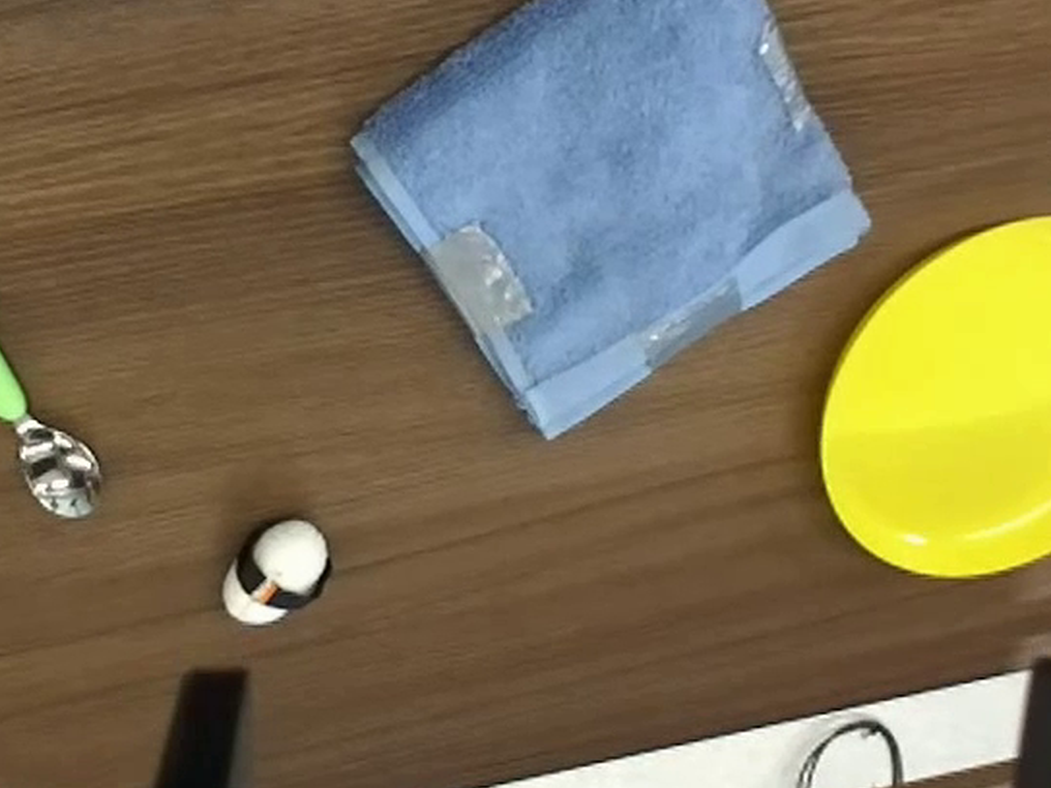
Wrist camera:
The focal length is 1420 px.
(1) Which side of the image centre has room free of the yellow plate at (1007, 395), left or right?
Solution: Left.
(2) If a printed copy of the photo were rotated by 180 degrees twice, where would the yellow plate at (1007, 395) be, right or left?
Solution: Right.
